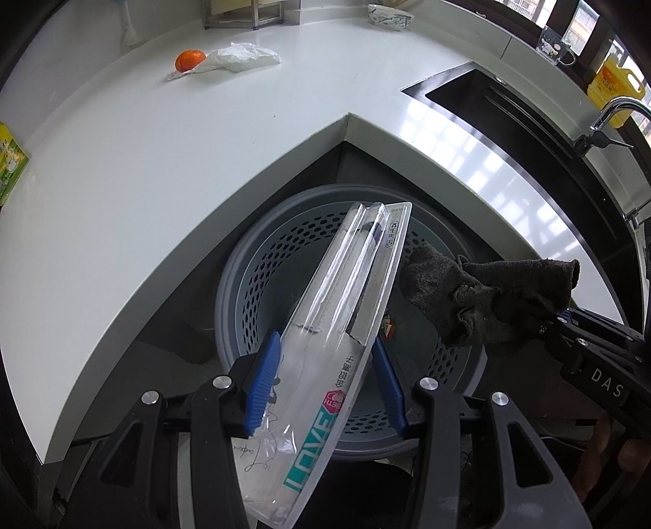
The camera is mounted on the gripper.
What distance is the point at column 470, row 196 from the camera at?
18.2 centimeters

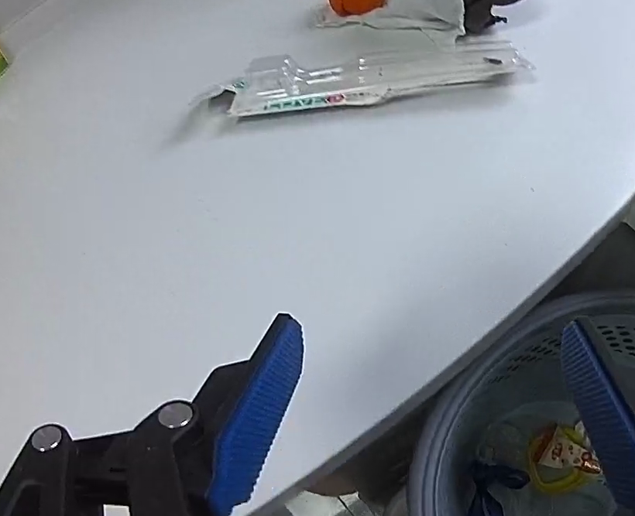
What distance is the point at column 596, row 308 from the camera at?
26.9 centimeters

